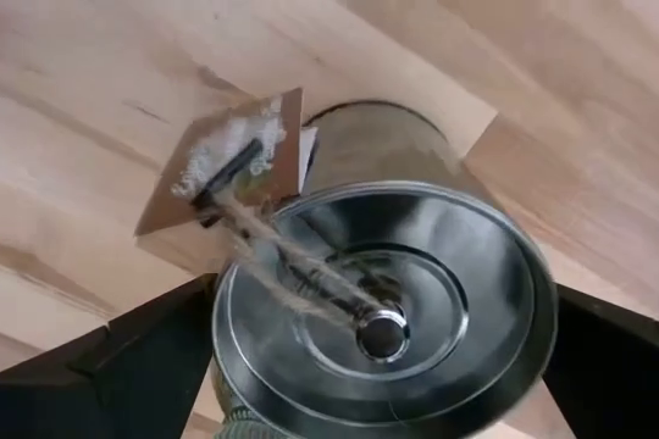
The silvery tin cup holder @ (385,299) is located 2.6 centimetres from the end effector's fingertips.
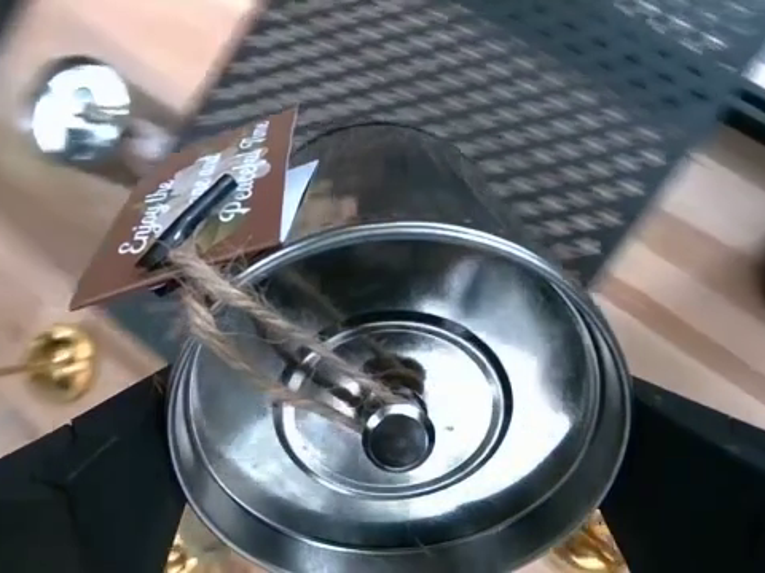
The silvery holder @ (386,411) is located 3.0 centimetres from the end effector's fingertips.
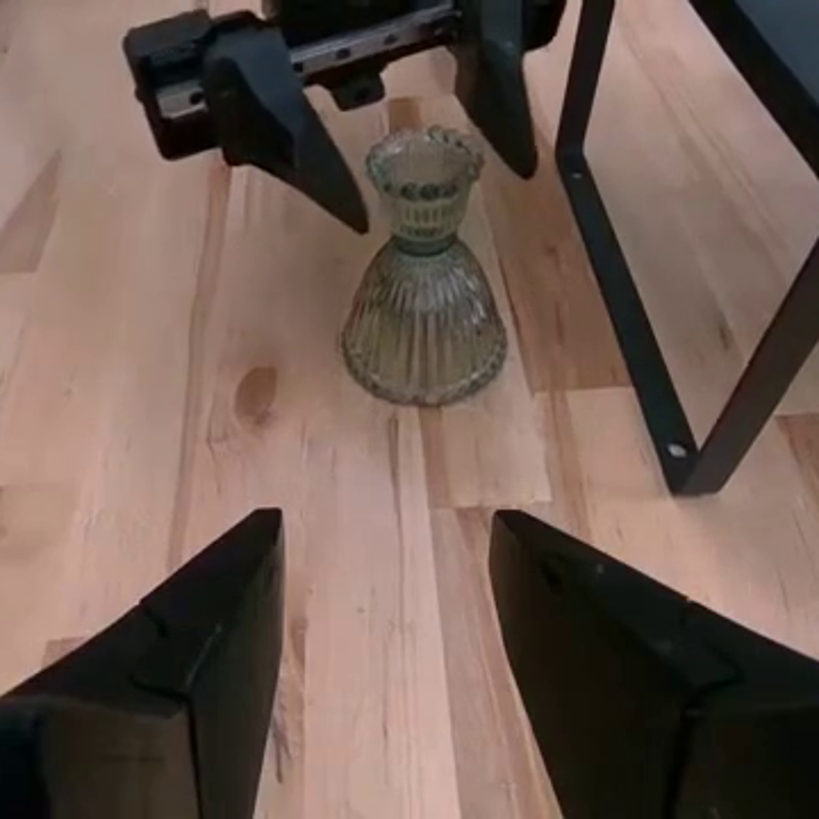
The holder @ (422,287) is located 17.9 centimetres from the end effector's fingertips.
